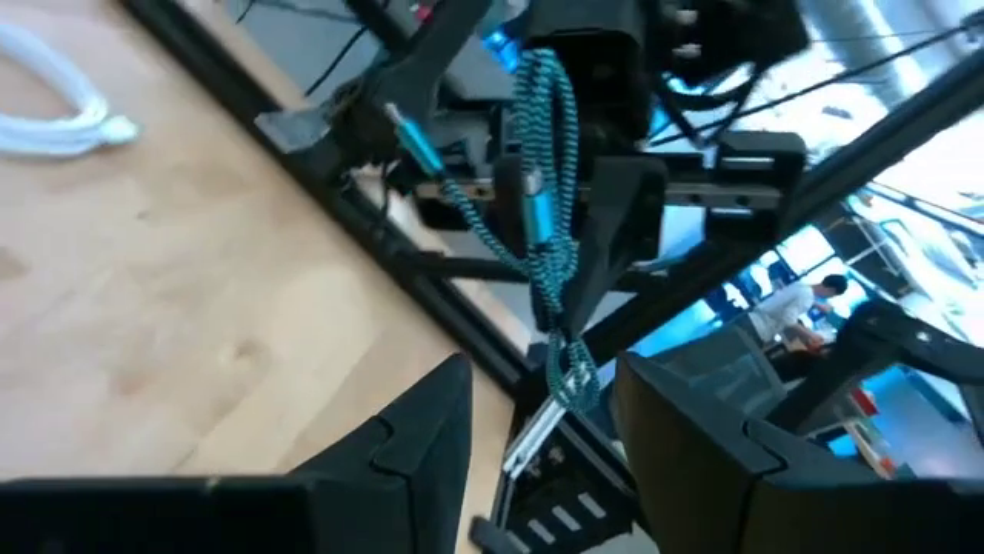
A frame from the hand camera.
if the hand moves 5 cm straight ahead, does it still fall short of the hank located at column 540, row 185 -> Yes
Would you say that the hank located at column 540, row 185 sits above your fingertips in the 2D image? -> Yes
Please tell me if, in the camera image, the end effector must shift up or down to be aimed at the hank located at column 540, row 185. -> Up
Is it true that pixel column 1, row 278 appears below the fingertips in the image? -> No
